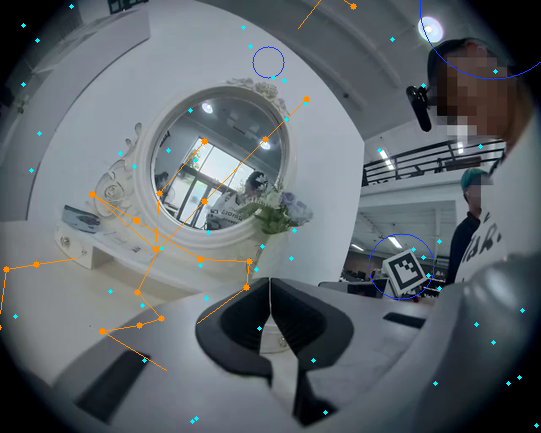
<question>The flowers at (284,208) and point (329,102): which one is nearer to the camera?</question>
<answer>flowers at (284,208)</answer>
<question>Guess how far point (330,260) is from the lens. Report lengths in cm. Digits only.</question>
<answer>62.6</answer>
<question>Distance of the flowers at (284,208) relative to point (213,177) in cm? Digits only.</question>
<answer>26.7</answer>
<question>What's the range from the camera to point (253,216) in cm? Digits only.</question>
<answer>41.0</answer>
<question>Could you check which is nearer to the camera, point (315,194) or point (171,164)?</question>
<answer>point (171,164)</answer>
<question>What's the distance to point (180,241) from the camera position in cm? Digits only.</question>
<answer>31.9</answer>
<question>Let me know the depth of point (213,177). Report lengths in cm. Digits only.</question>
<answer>40.1</answer>
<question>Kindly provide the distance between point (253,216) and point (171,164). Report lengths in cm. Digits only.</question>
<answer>32.1</answer>
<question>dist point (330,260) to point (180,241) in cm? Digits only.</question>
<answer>67.6</answer>
